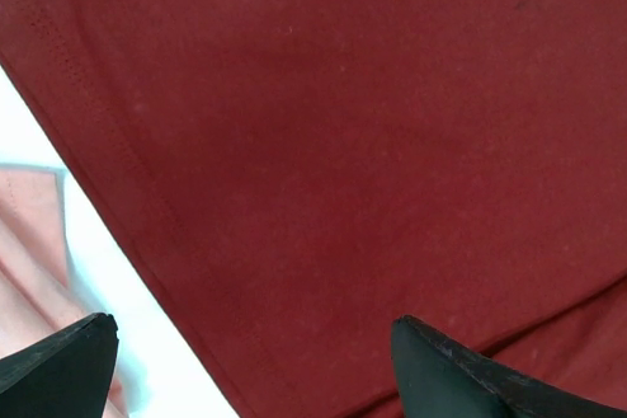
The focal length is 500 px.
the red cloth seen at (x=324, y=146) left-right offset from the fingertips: 3.1 cm to the right
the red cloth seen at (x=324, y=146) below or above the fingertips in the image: above
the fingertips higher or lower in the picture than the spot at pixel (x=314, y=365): higher
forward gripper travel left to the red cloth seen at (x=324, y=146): 11.1 cm
